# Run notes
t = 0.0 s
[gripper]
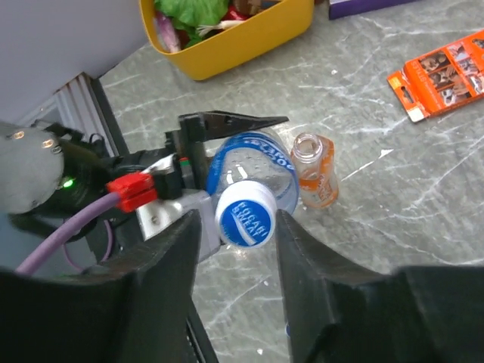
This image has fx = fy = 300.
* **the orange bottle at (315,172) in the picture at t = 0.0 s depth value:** 334 millimeters
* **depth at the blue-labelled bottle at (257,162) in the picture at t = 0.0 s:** 180 millimeters
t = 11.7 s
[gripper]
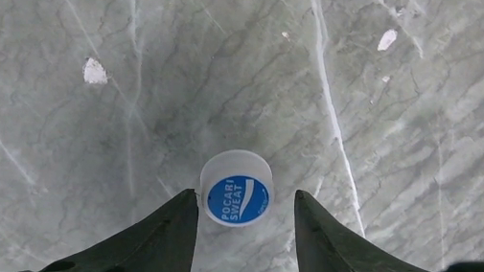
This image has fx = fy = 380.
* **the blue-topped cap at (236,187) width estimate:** 29 millimeters
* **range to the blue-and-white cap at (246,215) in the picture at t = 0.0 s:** 139 millimeters
